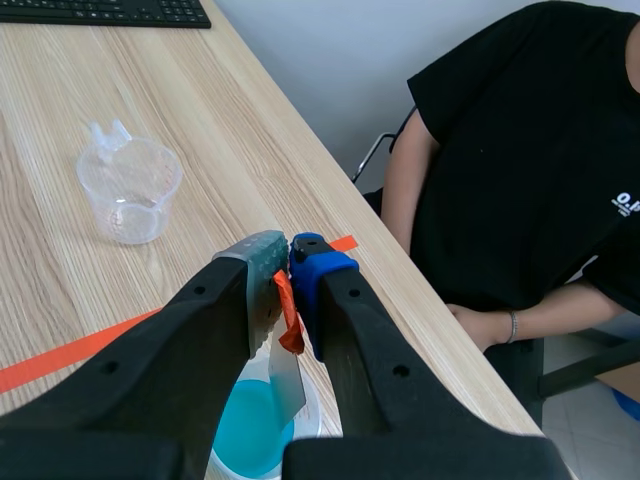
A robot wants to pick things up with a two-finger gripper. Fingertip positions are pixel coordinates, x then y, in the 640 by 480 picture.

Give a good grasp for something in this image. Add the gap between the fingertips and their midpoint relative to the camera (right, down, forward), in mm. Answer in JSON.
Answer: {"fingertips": [[56, 181], [117, 185]], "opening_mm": 53, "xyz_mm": [-237, -54, 386]}

